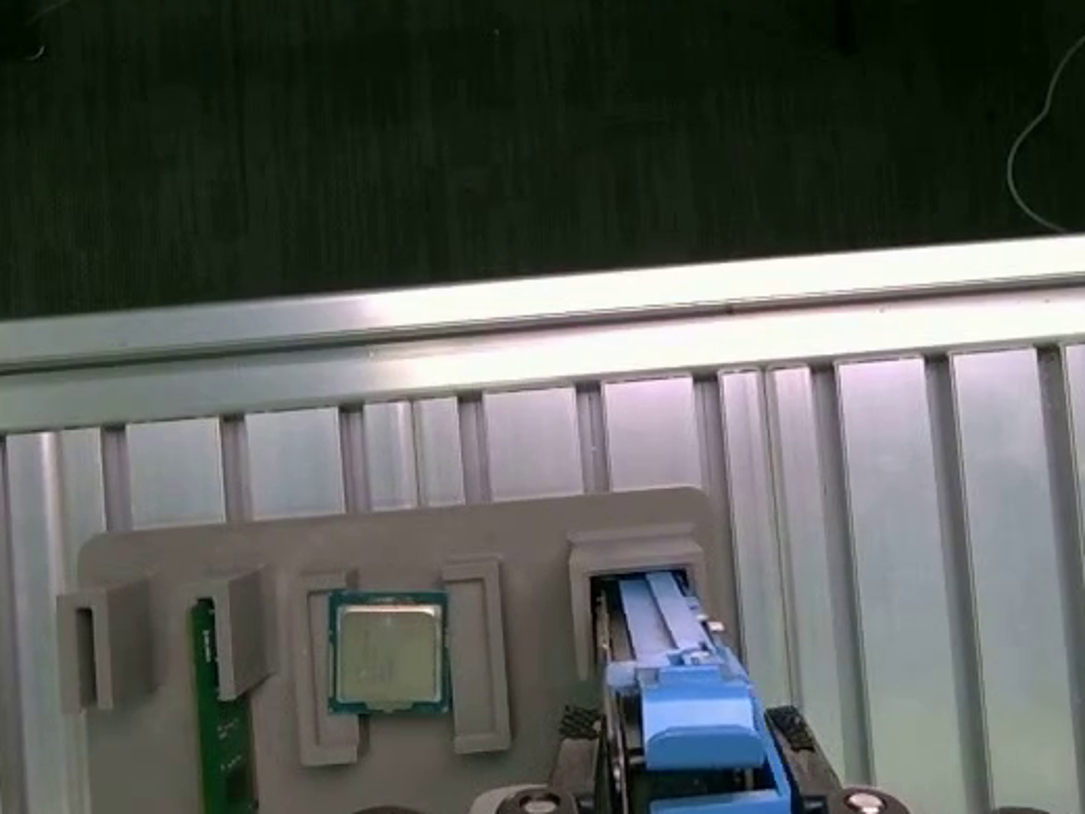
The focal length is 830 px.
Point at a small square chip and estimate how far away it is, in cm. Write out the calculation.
Pixel: (389, 635)
Opposite edges: (390, 593), (390, 710)
Span in the image = 710 - 593 = 117 px
Actual span ~ 3.6 cm
Depth = focal length * actual span / span in the image = 830 * 3.6 / 117 = 25.5 cm
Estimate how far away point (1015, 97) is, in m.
1.131
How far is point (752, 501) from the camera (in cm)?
27.4
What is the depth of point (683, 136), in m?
1.102
